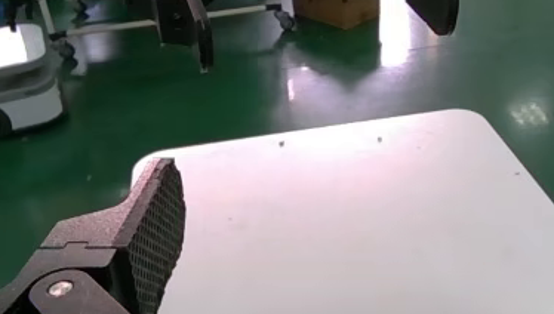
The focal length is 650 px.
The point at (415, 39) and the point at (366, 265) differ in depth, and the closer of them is the point at (366, 265).
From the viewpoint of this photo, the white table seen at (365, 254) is 84 centimeters away.
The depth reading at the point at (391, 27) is 277 centimeters.
